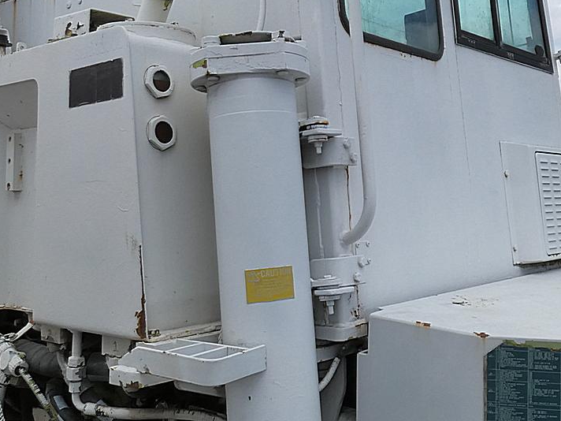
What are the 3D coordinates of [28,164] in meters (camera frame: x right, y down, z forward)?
(-0.70, -0.14, 2.25)

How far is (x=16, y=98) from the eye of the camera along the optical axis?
85.4 inches

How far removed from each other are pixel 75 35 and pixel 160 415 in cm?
98

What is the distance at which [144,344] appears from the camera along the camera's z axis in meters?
1.73

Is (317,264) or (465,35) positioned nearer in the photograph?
(317,264)

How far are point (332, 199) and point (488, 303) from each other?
488 millimetres

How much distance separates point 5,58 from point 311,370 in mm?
1174

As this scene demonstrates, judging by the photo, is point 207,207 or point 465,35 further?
point 465,35

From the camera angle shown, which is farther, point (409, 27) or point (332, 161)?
point (409, 27)

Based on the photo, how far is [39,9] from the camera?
2.73m

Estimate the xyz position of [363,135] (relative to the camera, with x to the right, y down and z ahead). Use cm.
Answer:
(20, -18, 182)

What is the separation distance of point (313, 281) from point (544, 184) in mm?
1237

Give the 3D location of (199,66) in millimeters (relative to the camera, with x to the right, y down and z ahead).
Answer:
(-173, -313, 1686)

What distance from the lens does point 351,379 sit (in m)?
2.04

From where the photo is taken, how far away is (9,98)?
218 cm

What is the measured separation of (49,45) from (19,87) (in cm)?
20

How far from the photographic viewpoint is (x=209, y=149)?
185 centimetres

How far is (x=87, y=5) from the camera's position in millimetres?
2517

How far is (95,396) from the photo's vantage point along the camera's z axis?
6.75ft

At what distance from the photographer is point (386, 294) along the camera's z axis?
197 centimetres

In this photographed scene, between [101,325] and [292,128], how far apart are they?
0.63 meters
